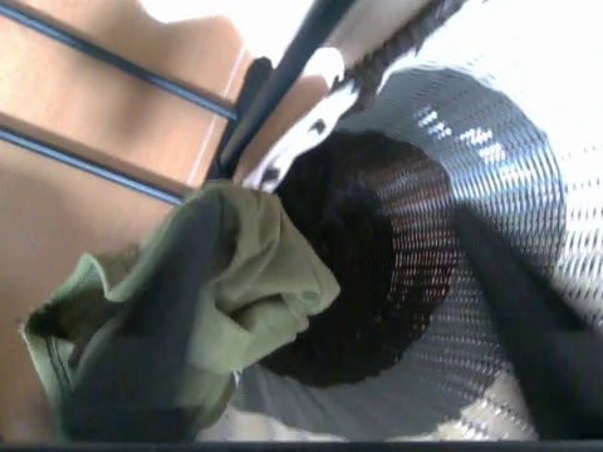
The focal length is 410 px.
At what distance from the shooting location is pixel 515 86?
1.515 ft

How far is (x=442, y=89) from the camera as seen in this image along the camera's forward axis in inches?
20.06

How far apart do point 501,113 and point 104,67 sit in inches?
21.45

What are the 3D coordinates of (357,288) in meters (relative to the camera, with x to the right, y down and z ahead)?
(0.106, 0.118, 0.770)

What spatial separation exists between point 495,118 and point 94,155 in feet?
1.814

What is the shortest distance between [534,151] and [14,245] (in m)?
0.702

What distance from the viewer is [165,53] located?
0.611 m

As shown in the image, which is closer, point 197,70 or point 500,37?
point 500,37

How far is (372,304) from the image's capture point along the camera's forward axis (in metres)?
0.747

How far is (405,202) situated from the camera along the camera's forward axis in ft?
2.442

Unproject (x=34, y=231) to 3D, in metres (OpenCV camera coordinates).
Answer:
(-0.366, 0.008, 0.559)

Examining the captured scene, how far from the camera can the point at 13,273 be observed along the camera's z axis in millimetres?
548

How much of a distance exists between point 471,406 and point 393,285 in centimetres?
33.4

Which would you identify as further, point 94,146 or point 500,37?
point 94,146

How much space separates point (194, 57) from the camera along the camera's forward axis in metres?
0.640

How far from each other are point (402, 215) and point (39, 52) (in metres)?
0.620

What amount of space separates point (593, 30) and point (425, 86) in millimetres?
183

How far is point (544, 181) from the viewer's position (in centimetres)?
52.4

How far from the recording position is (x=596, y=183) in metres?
0.472

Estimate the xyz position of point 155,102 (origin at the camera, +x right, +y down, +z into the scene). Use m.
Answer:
(-0.218, -0.184, 0.611)
